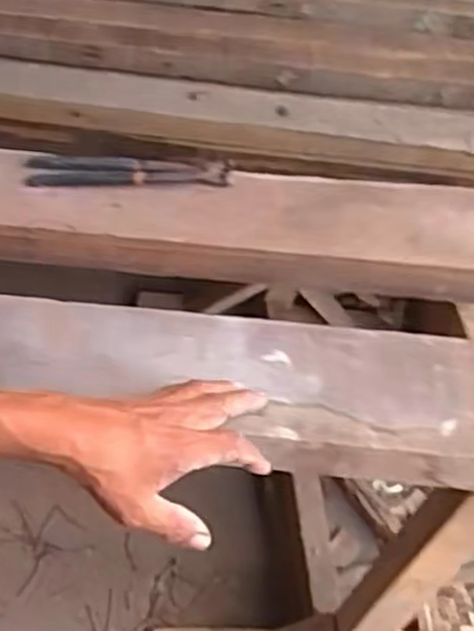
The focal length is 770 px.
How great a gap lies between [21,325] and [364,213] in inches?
15.07

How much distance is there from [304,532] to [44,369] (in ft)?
3.123

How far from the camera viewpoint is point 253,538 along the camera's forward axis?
4.957 feet

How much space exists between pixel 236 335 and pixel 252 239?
0.413ft

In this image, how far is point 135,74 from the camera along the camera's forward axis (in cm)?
95.6

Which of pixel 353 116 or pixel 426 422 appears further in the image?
pixel 353 116

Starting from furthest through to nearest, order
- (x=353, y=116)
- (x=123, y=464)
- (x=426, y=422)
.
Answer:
(x=353, y=116)
(x=426, y=422)
(x=123, y=464)

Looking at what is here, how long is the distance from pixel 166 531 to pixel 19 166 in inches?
17.42

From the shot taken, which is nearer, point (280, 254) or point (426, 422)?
point (426, 422)

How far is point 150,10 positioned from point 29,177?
35.9 cm

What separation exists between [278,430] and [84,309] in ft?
0.664

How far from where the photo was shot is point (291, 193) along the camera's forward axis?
0.842 m

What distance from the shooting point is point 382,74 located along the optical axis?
3.221 feet

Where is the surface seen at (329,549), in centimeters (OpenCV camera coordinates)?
(16.1, 42.4, 151.0)

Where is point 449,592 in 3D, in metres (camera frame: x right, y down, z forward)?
(0.388, 0.511, 1.582)

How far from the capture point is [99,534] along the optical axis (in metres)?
1.482

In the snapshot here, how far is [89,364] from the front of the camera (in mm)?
681

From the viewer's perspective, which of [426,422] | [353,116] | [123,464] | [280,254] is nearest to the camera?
[123,464]

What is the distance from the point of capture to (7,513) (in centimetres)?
146.2

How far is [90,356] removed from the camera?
683 mm

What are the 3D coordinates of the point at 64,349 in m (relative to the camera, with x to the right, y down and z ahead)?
(-0.156, 0.029, 0.679)

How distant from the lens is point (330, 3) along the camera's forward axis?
3.345 feet
